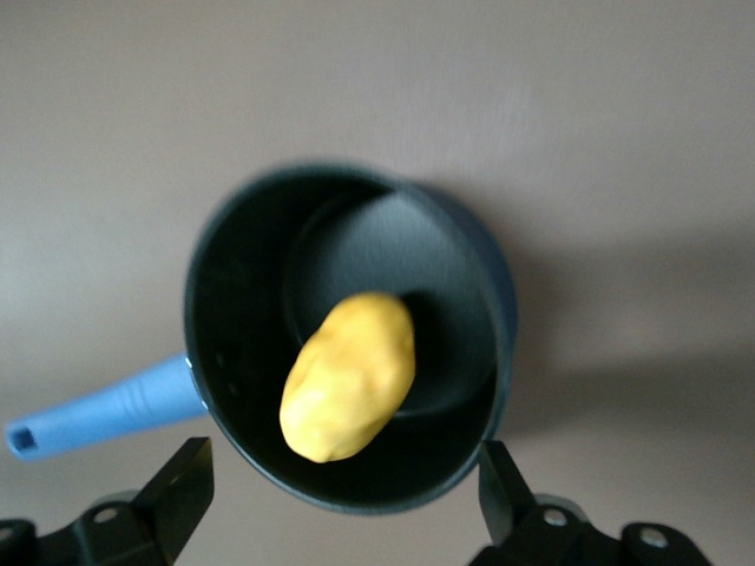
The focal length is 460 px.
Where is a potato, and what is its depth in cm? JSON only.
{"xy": [349, 377], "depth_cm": 21.2}
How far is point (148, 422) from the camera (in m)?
0.340
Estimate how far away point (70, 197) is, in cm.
39.2
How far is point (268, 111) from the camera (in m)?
0.303
